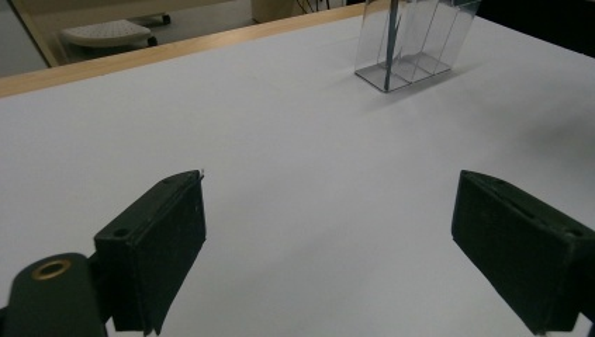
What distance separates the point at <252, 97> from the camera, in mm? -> 339mm
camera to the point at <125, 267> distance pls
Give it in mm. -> 63mm
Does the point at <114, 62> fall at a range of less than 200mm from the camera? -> No
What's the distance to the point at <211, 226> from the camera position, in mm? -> 221mm
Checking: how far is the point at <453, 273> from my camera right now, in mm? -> 202mm
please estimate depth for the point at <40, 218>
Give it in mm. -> 220mm
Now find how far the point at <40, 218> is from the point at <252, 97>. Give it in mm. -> 215mm
